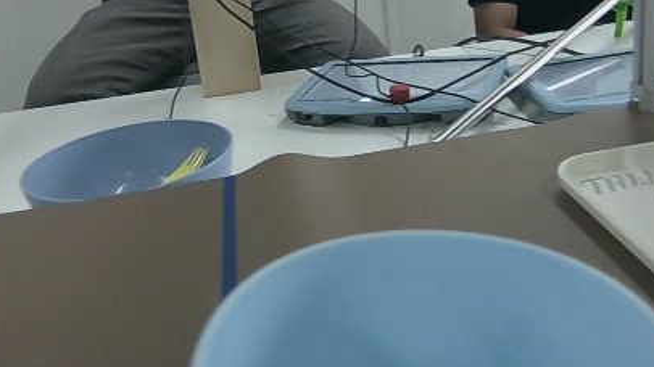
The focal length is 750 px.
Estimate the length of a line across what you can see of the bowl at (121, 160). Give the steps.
Physical span ≈ 19.3 cm
Opposite edges: (22, 177), (230, 141)
Span in pixels = √((230 − 22)² + (177 − 141)²) = 211 px
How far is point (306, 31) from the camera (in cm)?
145.9
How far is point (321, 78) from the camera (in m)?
1.139
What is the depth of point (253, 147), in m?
0.972
